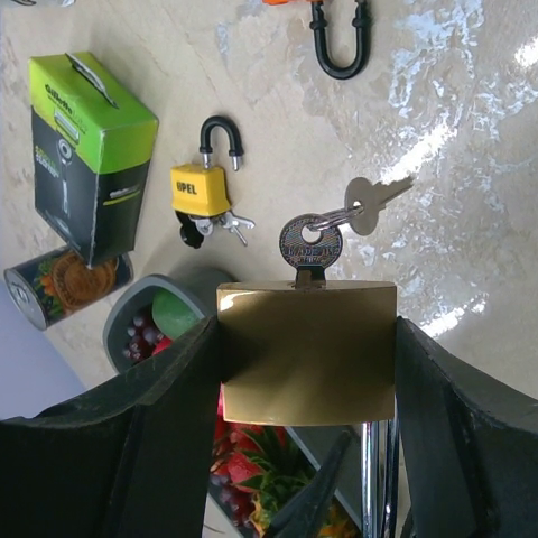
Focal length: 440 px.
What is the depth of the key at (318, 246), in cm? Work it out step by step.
Physical span ≈ 2.0 cm
Edge pixels: (286, 261), (341, 236)
Apparent span = √((341 - 286)² + (261 - 236)²) = 60 px
Distance = focal length × physical span / apparent span = 440 × 2.0 / 60 = 14.7 cm
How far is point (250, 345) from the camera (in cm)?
13.5
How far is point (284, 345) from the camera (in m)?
0.134
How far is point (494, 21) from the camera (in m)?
0.205
